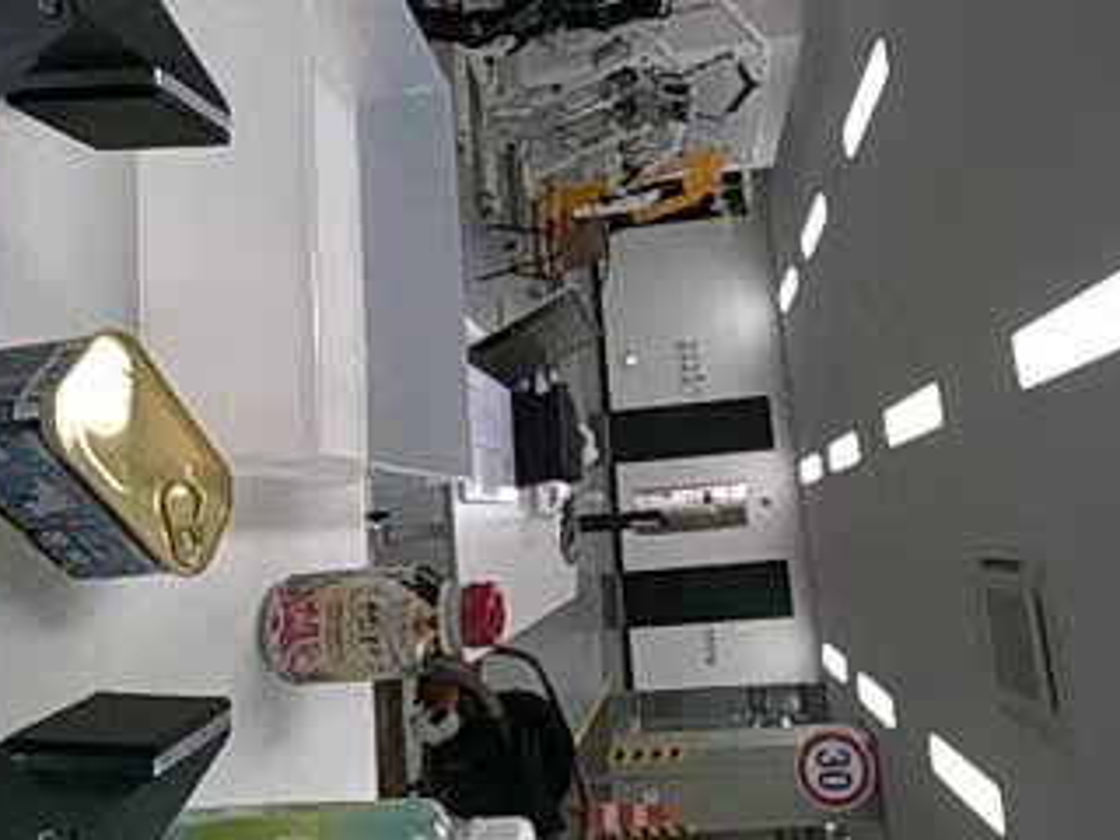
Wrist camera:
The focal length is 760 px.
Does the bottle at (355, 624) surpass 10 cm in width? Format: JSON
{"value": false}
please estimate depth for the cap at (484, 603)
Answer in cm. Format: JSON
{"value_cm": 44.3}
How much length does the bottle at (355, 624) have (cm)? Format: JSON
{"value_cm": 13.7}
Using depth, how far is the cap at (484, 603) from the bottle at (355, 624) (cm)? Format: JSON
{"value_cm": 7.3}
